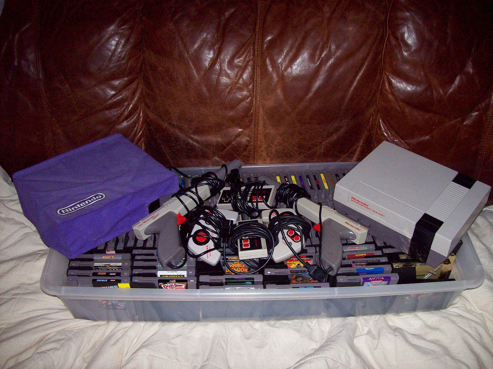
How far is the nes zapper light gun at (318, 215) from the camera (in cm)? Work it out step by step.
Endpoints: (276, 193), (342, 253)
Real size: about 18.7 cm
Apparent size = sqrt((342 - 276)^2 + (253 - 193)^2) = 89 px
Focal length: about 510 px
Distance from the camera = focal length * real size / apparent size = 510 * 18.7 / 89 = 107.2 cm
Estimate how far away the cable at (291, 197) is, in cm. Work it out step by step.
Endpoints: (283, 182), (309, 198)
Real size: about 6.5 cm
Apparent size = sqrt((309 - 283)^2 + (198 - 182)^2) = 31 px
Distance from the camera = focal length * real size / apparent size = 510 * 6.5 / 31 = 106.9 cm
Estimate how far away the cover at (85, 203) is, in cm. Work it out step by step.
Endpoints: (41, 239), (176, 173)
Real size: about 32.0 cm
Apparent size = sqrt((176 - 41)^2 + (239 - 173)^2) = 150 px
Distance from the camera = focal length * real size / apparent size = 510 * 32.0 / 150 = 108.8 cm
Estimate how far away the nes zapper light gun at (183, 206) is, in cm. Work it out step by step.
Endpoints: (137, 238), (240, 161)
Real size: about 26.4 cm
Apparent size = sqrt((240 - 137)^2 + (238 - 161)^2) = 129 px
Distance from the camera = focal length * real size / apparent size = 510 * 26.4 / 129 = 104.4 cm
